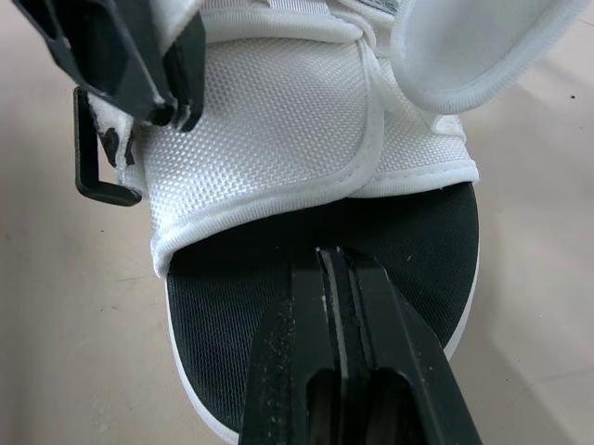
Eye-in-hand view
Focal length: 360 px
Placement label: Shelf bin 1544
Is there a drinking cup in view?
No, there is not.

How far is the black footbed @ (223, 296) from me, looking through this camera (cm)? No need to be exact.
10 cm

Tell me which of point (373, 235) and point (77, 339) is more distant from the lens.
point (77, 339)

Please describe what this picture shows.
A white strapped sandal with a black footbed rests on a pale surface, with black gripper fingers extending over it from the bottom edge.

How much more depth does point (24, 299) have than point (190, 291) (cm)? No need to be exact.
4 cm

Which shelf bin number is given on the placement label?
Shelf bin 1544.

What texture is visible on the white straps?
The white straps have a woven, mesh-like texture.

Compute the depth of point (231, 332) in camera coordinates. (in cm) No need to be exact.
9 cm

